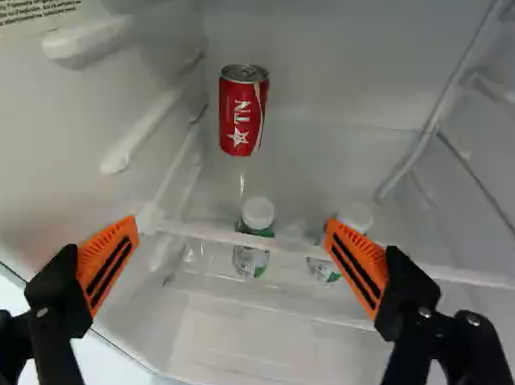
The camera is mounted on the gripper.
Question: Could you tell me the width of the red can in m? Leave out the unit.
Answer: 0.053

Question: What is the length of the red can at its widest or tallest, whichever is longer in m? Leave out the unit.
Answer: 0.108

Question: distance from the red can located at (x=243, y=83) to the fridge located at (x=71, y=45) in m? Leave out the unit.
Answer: 0.158

